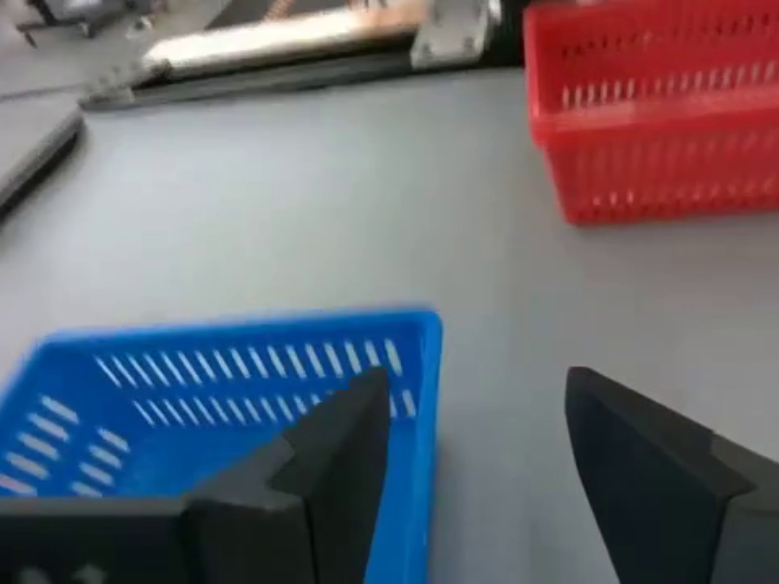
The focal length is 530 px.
Q: If the hand sits mid-frame, which side of it, right or left, has more room to spare because of the blue basket at x=132, y=411?
A: right
Q: Rotate the picture 90 degrees clockwise: which edge, bottom or top, is the blue basket at x=132, y=411 now closer to?
A: top
